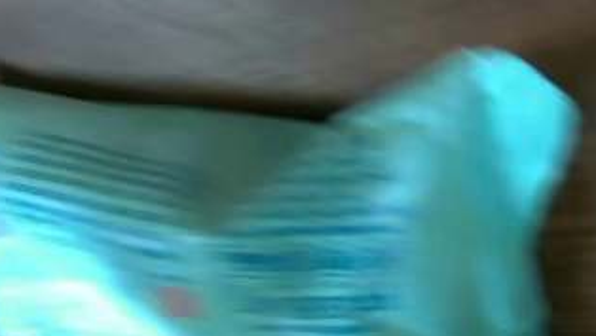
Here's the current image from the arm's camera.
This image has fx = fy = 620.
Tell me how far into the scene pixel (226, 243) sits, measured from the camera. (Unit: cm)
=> 8.7
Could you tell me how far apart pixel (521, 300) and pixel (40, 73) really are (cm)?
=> 10.4
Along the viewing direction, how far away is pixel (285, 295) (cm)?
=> 8.3
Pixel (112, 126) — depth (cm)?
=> 10.7
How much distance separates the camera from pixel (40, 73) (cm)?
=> 13.1
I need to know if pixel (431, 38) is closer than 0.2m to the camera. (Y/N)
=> Y
